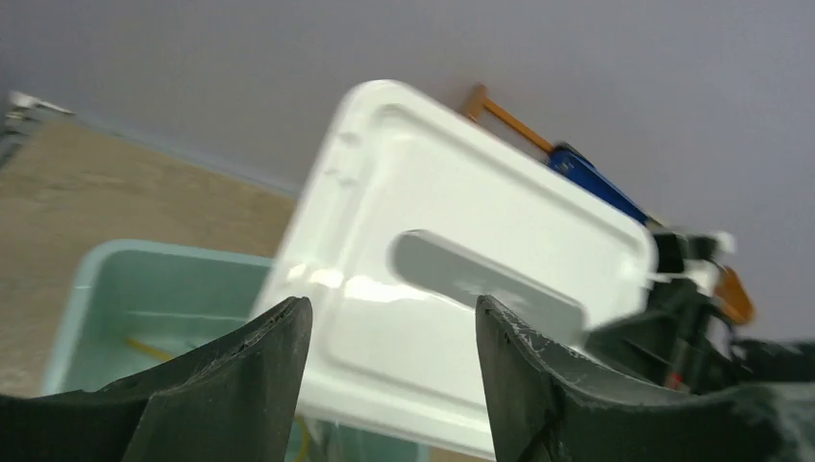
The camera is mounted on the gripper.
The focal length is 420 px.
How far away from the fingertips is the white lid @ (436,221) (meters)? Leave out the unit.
0.142
